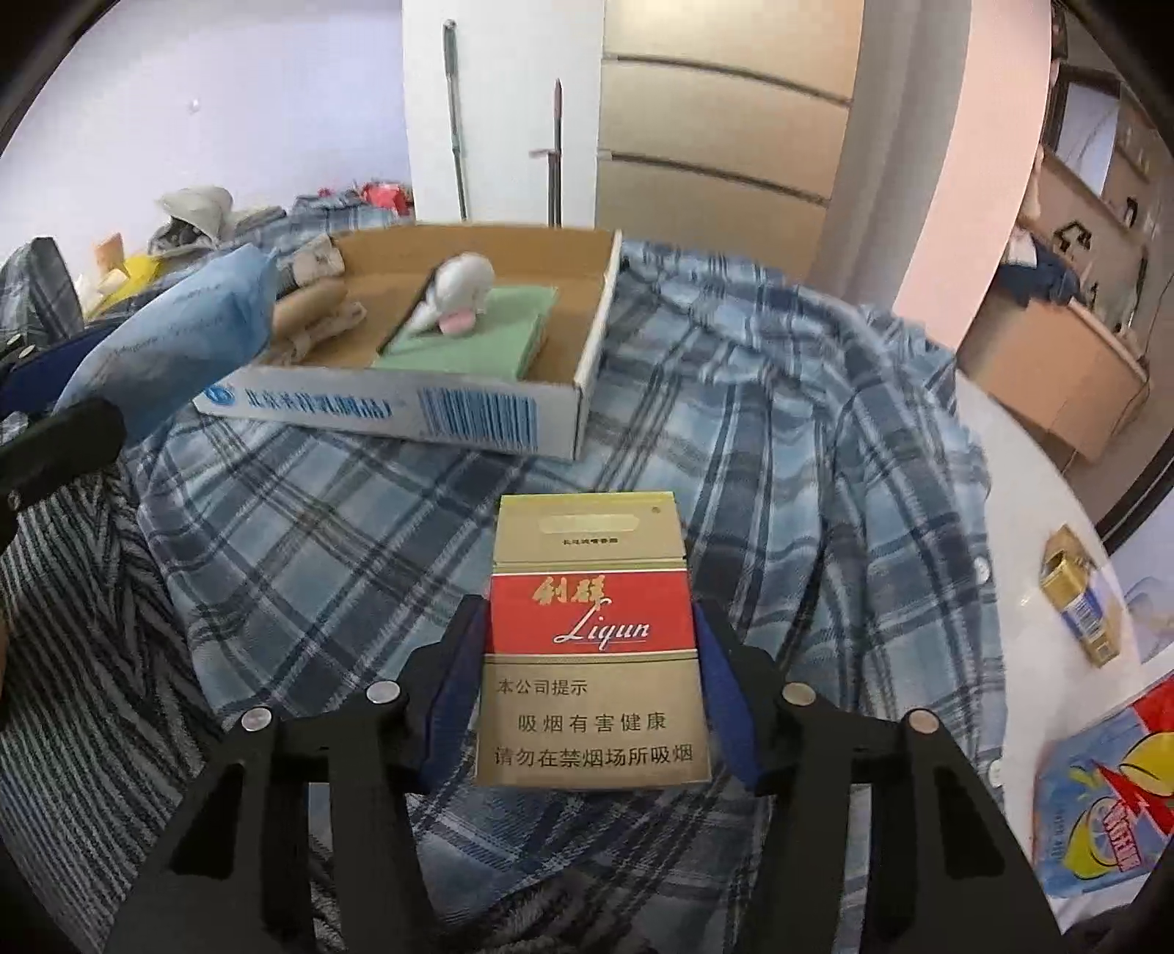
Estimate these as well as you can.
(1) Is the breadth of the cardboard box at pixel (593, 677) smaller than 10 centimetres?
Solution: yes
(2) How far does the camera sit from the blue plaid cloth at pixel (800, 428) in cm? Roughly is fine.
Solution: 20 centimetres
